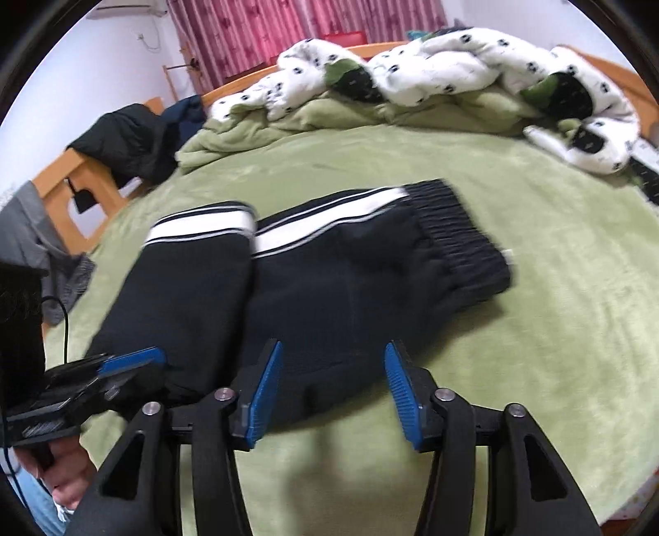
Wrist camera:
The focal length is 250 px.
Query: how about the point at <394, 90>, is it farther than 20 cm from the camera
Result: Yes.
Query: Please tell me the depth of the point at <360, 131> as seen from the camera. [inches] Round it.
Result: Somewhere near 22 in.
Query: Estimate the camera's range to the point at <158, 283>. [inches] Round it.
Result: 9 in from the camera.
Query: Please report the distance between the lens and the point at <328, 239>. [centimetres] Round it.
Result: Close to 26 cm.
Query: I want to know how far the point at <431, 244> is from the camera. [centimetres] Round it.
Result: Estimated at 19 cm.
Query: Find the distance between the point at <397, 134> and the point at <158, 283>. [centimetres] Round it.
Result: They're about 56 cm apart.
